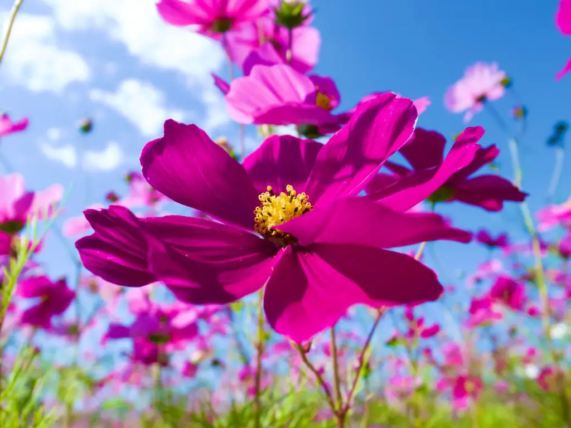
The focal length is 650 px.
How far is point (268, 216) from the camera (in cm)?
15.3
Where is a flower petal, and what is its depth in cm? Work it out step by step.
Position in the image: (369, 225)
Edges: (280, 225), (470, 234)
Size in pixels = sqrt((470 - 280)**2 + (234 - 225)**2) = 190 px
Physical size ~ 3.3 cm
Depth = focal length * physical size / size in pixels = 650 * 3.3 / 190 = 11.3 cm
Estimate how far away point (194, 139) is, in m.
0.14
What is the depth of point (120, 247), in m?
0.13
